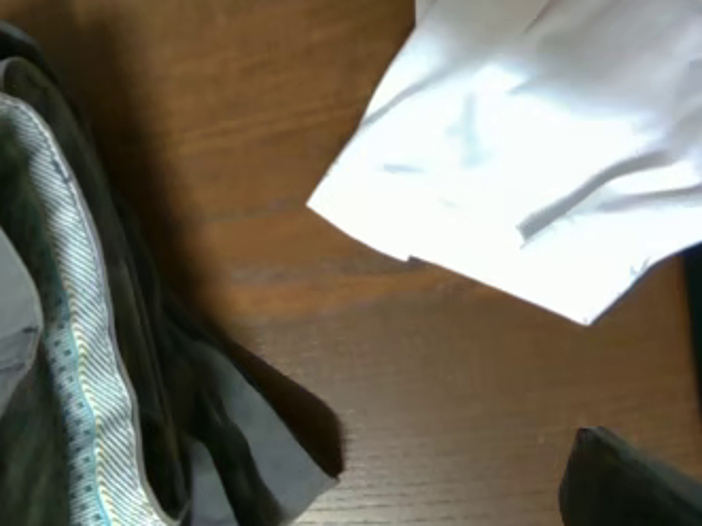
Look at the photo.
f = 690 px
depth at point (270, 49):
28.9 cm
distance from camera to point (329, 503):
28.4 cm
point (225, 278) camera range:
29.0 cm
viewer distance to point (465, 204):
26.8 cm
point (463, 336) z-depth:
27.9 cm
